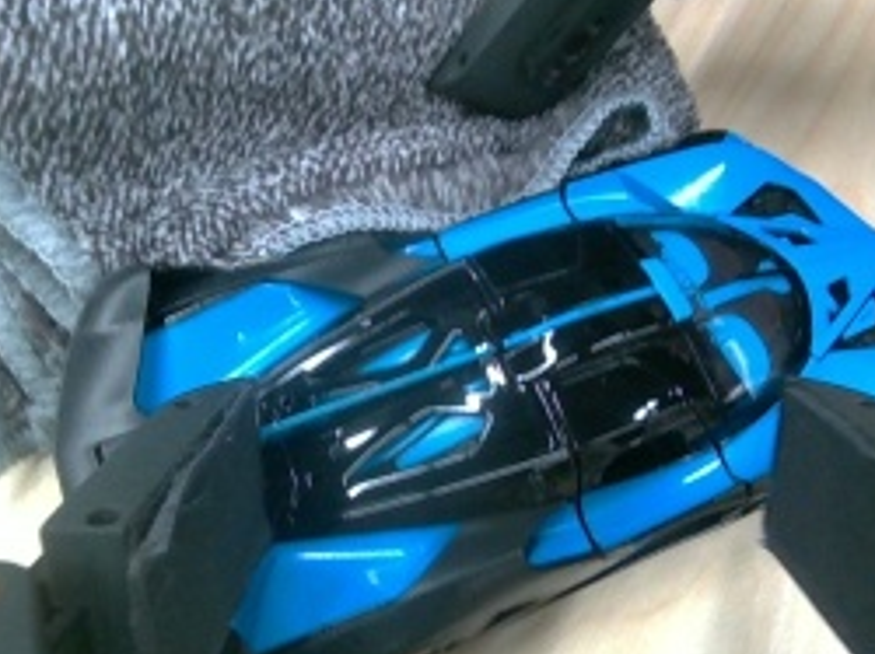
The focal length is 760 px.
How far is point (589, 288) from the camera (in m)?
0.120
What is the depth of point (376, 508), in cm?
10.6
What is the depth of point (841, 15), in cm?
20.4
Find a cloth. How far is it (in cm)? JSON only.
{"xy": [159, 110], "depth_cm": 12.4}
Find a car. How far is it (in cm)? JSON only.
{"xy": [519, 368], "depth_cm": 11.3}
